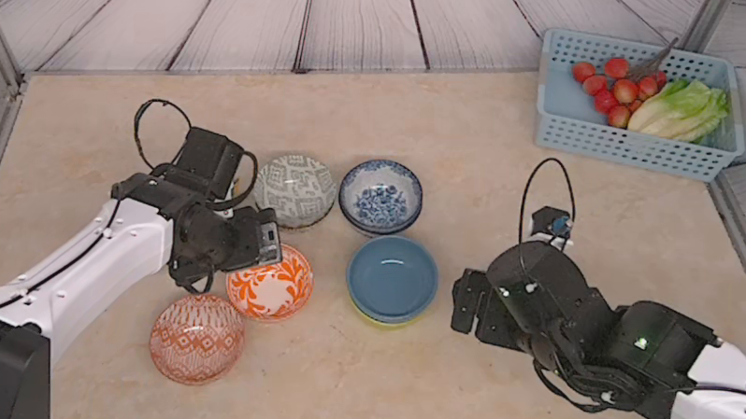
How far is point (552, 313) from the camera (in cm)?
58.6
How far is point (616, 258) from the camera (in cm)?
100.7
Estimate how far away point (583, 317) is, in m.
0.584
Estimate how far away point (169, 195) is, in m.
0.649
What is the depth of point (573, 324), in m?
0.578
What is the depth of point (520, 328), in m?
0.618
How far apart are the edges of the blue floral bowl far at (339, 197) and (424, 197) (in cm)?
12.2
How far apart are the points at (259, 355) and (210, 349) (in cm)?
6.3
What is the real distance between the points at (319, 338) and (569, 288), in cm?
42.3
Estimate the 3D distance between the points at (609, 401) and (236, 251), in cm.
40.7
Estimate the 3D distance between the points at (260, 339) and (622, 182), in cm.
60.1
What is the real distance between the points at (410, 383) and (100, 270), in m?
0.498
